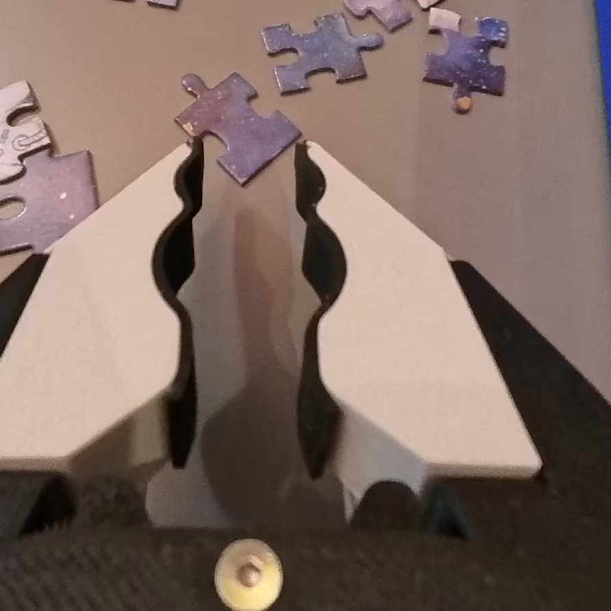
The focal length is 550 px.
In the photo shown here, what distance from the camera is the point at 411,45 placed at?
0.598ft

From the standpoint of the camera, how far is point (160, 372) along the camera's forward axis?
7.5 centimetres

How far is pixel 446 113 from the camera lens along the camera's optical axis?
0.18 meters

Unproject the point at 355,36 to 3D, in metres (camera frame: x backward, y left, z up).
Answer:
(-0.180, -0.017, 0.096)

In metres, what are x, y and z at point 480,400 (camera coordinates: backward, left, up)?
(-0.077, -0.021, -0.010)

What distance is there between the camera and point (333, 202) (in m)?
0.11

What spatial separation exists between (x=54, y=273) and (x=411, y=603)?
6.6 centimetres

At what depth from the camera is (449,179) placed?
175 millimetres

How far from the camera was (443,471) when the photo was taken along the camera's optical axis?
0.229ft

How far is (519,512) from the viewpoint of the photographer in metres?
0.07

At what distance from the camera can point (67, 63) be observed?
0.17 m
